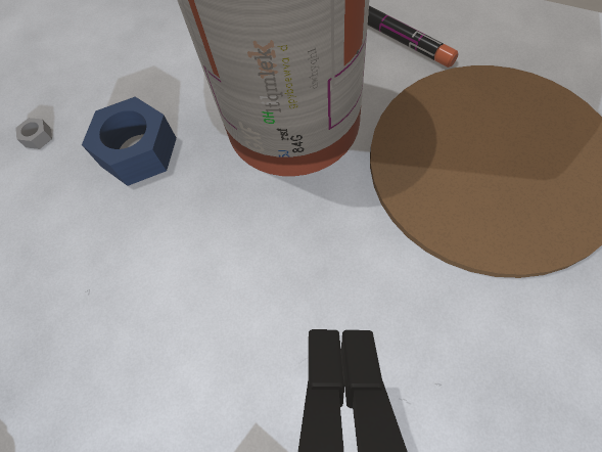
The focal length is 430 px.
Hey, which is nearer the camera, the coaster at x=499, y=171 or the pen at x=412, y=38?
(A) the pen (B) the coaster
(B)
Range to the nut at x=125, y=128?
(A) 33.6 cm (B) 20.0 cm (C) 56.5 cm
(B)
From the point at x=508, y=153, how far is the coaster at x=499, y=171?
1.0 cm
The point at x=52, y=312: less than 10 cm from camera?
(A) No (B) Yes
(A)
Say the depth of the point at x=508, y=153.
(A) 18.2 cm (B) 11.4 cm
(A)
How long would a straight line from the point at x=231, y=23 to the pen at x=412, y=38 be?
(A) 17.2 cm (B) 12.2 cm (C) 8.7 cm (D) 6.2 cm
(B)
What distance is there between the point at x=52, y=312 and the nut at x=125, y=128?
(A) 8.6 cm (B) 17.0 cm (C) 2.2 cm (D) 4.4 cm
(A)
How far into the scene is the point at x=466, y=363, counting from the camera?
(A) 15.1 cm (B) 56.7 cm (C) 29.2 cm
(A)
